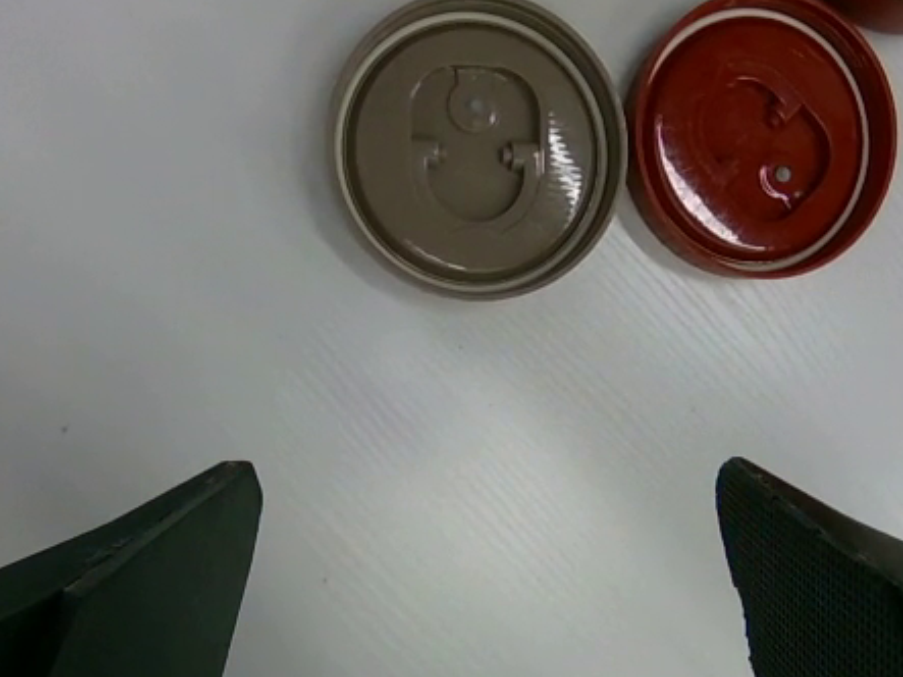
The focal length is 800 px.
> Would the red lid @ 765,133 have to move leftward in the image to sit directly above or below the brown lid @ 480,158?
yes
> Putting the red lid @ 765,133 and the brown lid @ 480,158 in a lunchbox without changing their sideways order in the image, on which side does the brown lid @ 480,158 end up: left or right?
left
